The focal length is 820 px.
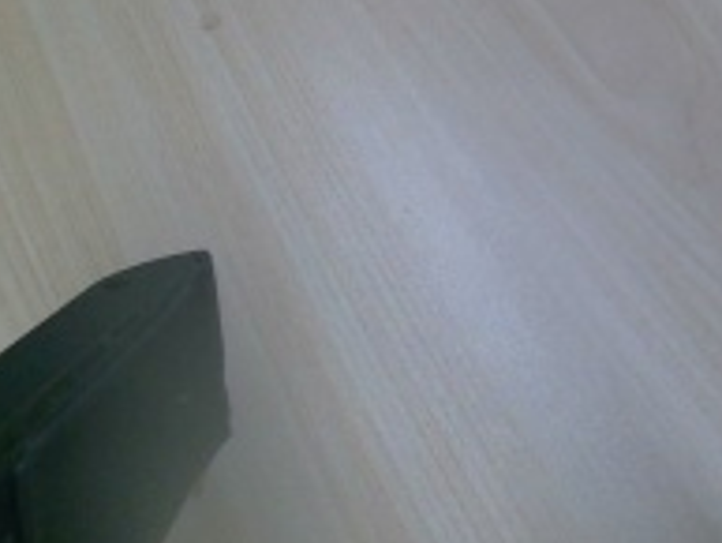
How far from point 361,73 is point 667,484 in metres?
0.127

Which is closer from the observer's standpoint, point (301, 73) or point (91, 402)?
point (91, 402)

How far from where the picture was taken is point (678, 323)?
17.0 centimetres

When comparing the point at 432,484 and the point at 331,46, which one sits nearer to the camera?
the point at 432,484

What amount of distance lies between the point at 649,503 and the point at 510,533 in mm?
28

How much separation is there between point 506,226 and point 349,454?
62mm

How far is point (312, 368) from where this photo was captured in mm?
182

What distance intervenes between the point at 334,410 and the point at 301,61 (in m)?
0.095

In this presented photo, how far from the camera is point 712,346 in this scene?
0.166m

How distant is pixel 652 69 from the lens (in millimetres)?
200

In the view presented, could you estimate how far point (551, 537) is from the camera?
0.158 m

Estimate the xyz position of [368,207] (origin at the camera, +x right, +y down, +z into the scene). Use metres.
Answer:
(0.003, -0.015, 0.197)

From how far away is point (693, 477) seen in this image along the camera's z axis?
156 mm

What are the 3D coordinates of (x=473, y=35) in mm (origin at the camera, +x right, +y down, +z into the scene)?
(30, -63, 214)

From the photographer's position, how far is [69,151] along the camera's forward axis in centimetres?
21.9

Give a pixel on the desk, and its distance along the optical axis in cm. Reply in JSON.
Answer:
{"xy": [581, 61], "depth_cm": 20.5}

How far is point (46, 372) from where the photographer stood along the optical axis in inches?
2.97

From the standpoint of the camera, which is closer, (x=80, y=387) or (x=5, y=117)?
(x=80, y=387)
